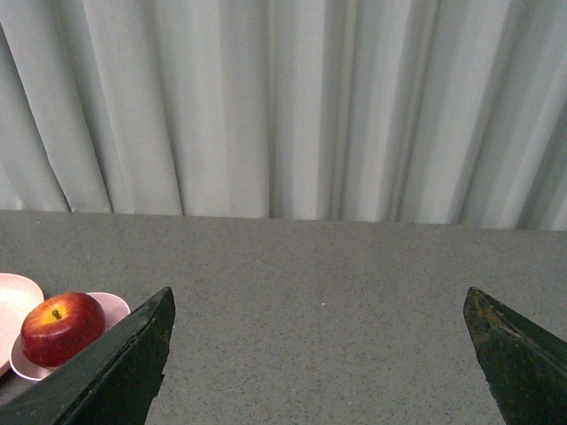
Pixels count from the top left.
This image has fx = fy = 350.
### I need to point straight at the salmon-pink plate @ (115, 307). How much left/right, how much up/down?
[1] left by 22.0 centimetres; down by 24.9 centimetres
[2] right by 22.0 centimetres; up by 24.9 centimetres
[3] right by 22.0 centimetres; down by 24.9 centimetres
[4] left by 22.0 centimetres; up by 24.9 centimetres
1

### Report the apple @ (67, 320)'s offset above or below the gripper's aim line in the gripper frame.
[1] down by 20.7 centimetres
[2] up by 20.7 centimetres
1

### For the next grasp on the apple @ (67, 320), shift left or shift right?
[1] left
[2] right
1

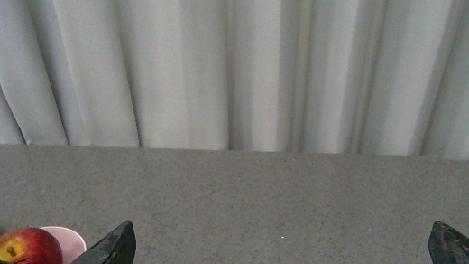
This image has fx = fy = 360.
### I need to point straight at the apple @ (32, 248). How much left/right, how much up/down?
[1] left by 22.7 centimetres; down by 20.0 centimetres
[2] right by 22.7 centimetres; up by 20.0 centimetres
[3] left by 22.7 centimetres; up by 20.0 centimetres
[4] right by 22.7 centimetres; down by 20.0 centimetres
1

